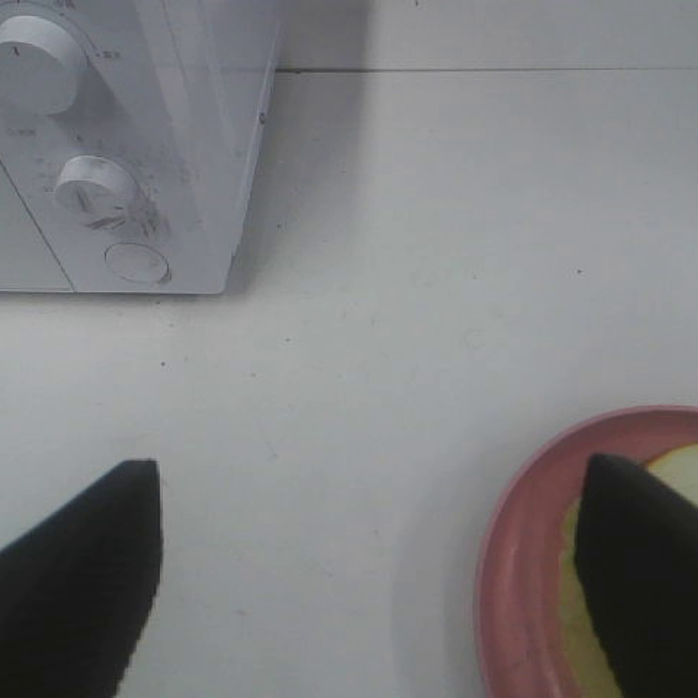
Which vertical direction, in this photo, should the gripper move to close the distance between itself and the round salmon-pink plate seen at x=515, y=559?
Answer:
Down
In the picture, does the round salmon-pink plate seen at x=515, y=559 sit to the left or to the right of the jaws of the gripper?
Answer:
Right
